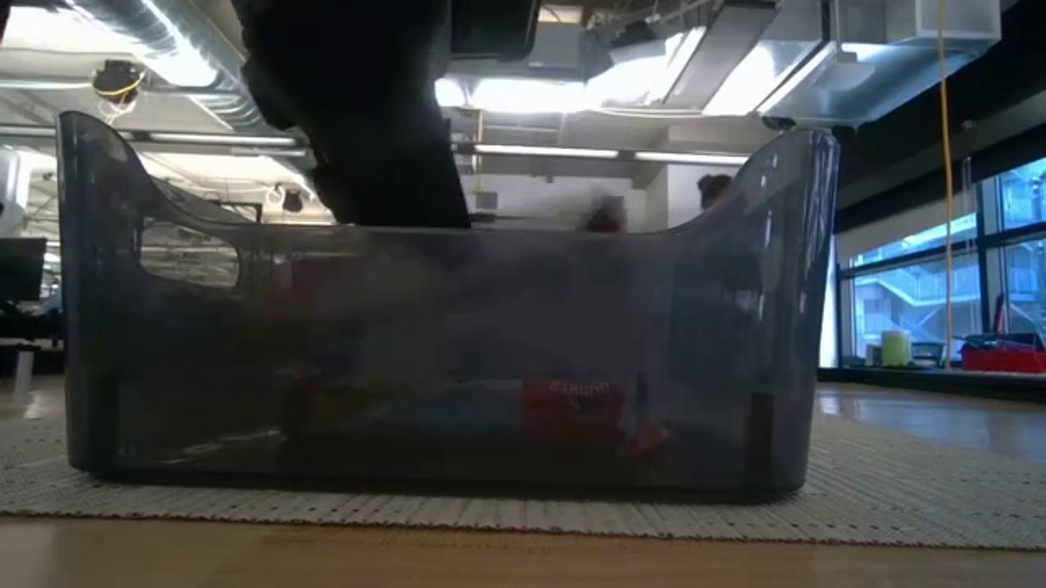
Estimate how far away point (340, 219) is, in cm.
25.6
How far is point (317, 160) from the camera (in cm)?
24.3
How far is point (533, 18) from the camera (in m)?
0.213
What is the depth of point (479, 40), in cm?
22.1
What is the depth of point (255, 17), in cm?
17.0
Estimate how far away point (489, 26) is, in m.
0.215
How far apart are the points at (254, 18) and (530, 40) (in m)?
0.105
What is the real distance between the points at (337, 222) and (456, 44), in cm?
10.0
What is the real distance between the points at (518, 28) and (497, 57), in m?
0.017
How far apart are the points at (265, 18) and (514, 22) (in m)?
0.093
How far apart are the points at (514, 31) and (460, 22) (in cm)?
2.3
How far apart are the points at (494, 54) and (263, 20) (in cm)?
9.5
